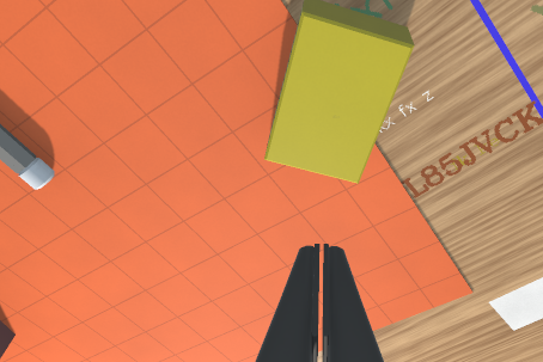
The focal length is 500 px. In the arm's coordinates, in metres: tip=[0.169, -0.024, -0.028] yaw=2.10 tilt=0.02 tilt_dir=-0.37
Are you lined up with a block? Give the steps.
Block: at (336, 90)
Where the gripper would land: (326, 109)
Error right in the image ~ 0.003 m
Error up in the image ~ 0.007 m
Image right, in the arm's axes = (cos(yaw), sin(yaw)) = (cos(2.10), sin(2.10)) = (-0.505, 0.863)
Image up, in the arm's axes = (-sin(yaw), cos(yaw)) = (-0.863, -0.505)
Move = error right * image right + error up * image up = 0.003 * (-0.505, 0.863) + 0.007 * (-0.863, -0.505) = (-0.008, -0.001) m
Target = tip + move = (0.169, -0.024) + (-0.008, -0.001) = (0.161, -0.025) m
Length of the move = sqrt((-0.008)**2 + (-0.001)**2) = 0.008 m
Lined up (within 0.02 m)? 0.008 < 0.02, so yes
